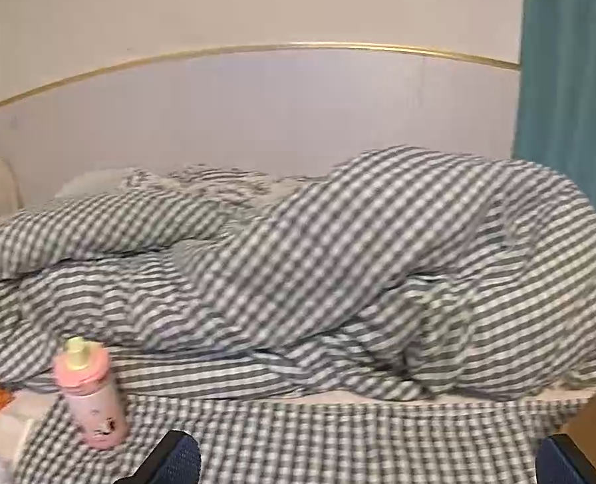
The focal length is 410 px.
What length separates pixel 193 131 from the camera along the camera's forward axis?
1.358 m

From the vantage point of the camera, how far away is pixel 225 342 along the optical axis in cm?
55.3

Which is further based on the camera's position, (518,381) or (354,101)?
(354,101)

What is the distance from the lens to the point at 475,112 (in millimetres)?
1236

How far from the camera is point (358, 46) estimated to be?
3.987 ft

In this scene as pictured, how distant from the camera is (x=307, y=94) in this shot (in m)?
1.285

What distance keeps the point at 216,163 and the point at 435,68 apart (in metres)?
0.787

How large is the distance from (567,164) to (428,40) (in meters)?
0.699

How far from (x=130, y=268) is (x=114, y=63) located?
42.16 inches

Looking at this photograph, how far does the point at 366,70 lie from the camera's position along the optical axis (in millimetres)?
1240

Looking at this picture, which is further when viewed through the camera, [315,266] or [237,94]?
[237,94]

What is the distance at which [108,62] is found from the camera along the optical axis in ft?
4.278

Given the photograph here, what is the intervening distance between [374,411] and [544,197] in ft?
1.456

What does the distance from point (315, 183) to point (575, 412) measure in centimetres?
50.2

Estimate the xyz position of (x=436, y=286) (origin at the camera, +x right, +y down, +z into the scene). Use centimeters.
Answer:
(18.0, 5.7, 51.5)

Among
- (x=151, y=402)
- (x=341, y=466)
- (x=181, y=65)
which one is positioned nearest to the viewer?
(x=341, y=466)

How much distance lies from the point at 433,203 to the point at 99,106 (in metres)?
1.336

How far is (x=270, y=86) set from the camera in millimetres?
1289

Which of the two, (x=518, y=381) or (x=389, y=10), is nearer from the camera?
(x=518, y=381)

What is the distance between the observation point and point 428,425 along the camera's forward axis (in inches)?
19.75

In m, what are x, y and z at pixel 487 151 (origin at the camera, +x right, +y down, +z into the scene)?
(0.624, -0.332, 1.272)

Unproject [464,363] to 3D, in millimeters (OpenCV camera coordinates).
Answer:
(220, 159, 495)

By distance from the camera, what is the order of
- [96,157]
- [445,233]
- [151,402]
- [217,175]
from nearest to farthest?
[445,233], [151,402], [217,175], [96,157]
